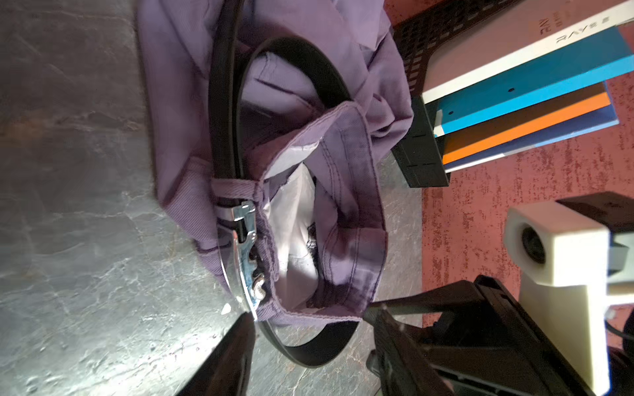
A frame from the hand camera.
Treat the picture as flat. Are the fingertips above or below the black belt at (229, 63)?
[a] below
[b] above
a
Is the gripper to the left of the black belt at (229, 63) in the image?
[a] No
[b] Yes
a
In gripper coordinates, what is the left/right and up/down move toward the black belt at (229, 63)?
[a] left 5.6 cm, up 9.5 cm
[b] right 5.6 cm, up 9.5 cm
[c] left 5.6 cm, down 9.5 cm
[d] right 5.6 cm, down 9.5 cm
a
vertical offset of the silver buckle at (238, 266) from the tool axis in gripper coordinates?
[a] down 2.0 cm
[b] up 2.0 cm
a
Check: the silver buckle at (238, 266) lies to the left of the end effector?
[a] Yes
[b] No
a
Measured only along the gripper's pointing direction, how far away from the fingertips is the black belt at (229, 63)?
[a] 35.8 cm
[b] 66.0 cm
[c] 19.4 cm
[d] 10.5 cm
d
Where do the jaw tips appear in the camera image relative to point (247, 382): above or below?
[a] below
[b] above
b
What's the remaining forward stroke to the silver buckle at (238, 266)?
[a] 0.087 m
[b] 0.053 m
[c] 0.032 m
b
